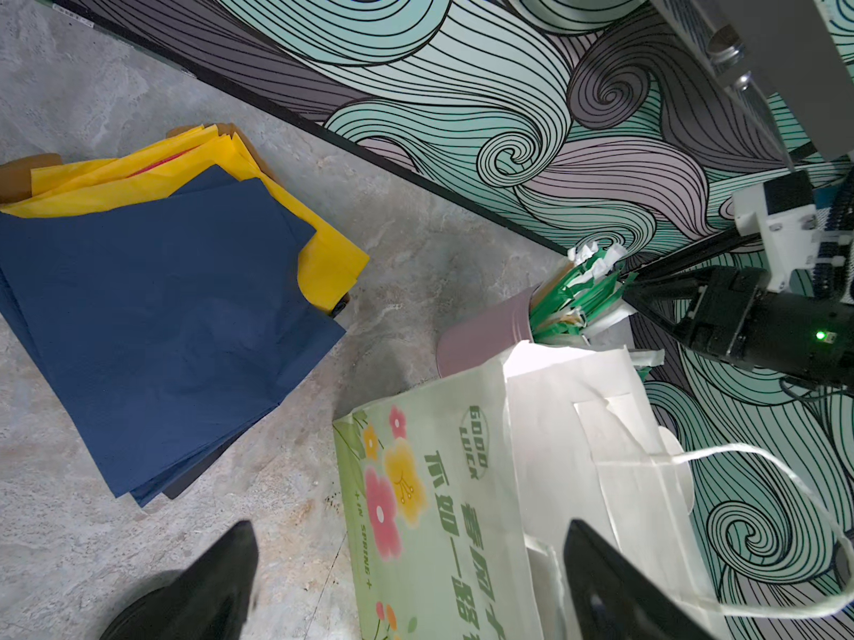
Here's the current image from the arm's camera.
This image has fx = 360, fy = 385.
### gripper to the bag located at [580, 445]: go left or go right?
Right!

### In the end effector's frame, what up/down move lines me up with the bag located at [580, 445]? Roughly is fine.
The gripper should go 9cm down.

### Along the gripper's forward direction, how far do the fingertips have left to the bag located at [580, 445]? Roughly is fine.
13cm in the pointing direction.

